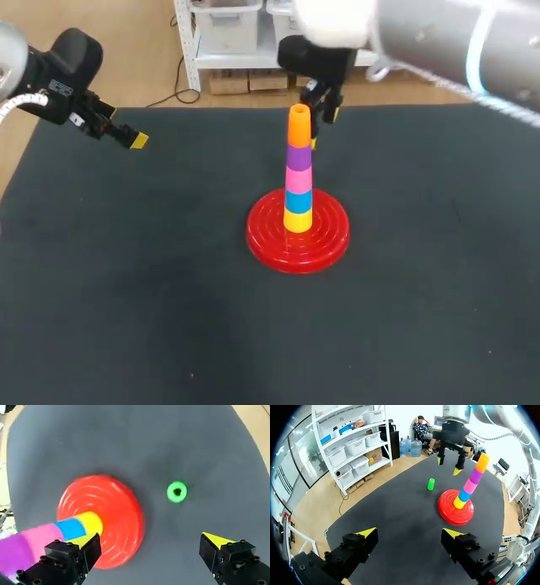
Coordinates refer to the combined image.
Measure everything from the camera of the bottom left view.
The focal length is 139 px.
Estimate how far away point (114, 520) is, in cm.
20.7
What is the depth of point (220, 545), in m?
0.078
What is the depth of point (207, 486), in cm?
21.8
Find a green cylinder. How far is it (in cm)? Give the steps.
Position in the image: (176, 491)
Opposite edges: (176, 481), (176, 502)
Size in pixels = 502 - 481 = 21 px
True size ~ 2.6 cm
Depth = focal length * true size / size in pixels = 139 * 2.6 / 21 = 17.2 cm
